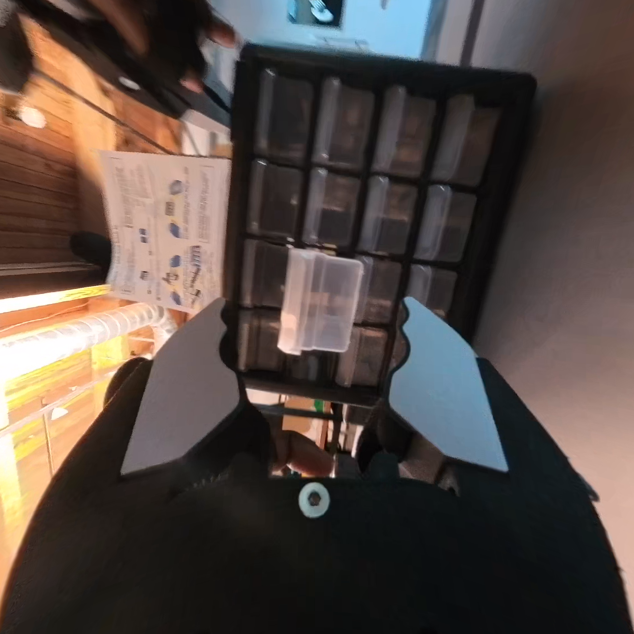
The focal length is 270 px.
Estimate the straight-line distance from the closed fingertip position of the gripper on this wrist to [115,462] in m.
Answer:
0.10

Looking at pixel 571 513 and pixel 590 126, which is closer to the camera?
pixel 571 513

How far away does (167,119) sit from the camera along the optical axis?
363.0cm

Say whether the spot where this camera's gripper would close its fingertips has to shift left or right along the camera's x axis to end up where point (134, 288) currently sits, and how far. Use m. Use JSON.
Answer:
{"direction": "left", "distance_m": 0.380}

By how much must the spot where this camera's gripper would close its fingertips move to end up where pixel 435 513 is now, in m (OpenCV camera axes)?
(0.022, 0.045, -0.096)

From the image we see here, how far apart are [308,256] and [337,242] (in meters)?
0.06

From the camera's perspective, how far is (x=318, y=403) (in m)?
2.01

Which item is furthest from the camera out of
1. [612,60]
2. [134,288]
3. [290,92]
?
[134,288]

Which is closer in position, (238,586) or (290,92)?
(238,586)

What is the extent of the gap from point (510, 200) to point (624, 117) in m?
0.07

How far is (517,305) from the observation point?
0.577ft

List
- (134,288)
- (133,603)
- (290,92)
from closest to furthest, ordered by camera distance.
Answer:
(133,603)
(290,92)
(134,288)

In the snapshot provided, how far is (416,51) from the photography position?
3.85 meters

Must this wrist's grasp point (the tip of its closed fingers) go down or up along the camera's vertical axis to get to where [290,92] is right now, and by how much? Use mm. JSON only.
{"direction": "up", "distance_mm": 156}

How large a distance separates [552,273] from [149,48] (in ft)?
0.87

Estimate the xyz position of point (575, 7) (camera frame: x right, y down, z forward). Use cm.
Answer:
(16.2, -19.4, 16.7)

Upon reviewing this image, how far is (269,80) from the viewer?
189mm

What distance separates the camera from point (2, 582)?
224.9cm

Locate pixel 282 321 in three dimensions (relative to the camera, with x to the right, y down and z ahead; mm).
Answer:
(-24, 3, 183)

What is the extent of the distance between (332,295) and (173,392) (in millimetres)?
118

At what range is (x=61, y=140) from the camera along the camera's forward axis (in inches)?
96.99

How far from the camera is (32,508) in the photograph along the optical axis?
2658mm

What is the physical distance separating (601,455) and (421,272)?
0.14m

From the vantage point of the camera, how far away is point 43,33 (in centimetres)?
220.3

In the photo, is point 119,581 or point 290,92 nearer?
point 119,581

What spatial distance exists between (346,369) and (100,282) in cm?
232.8

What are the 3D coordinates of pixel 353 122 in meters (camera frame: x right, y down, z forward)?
(0.027, -0.146, 0.199)
